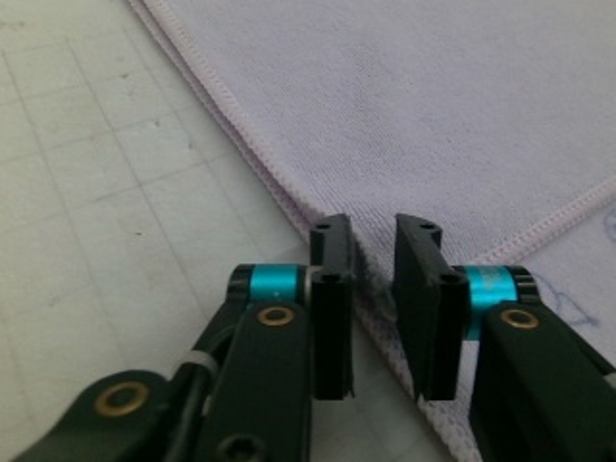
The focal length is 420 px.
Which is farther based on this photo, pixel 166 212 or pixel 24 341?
pixel 166 212

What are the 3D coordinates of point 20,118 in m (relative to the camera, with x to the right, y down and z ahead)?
(-0.088, -0.034, 0.132)

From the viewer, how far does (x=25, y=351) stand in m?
0.096

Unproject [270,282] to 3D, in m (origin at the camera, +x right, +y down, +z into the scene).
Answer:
(-0.007, 0.010, 0.080)

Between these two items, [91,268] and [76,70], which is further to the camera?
[76,70]

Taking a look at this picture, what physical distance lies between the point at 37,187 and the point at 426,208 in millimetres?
109

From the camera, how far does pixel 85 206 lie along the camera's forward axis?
0.118 m

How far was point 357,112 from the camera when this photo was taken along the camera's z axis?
148mm

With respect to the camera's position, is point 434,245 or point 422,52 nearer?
point 434,245

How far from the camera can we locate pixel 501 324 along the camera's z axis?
6.5cm

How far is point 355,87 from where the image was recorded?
0.154 m

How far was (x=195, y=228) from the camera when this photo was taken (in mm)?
118

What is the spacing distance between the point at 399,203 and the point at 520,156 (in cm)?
6.1

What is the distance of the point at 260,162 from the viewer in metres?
0.131

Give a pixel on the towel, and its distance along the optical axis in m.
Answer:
(461, 95), 0.162 m

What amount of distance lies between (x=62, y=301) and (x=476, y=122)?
0.477ft

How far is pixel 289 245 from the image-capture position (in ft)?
0.389

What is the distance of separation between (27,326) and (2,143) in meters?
0.060
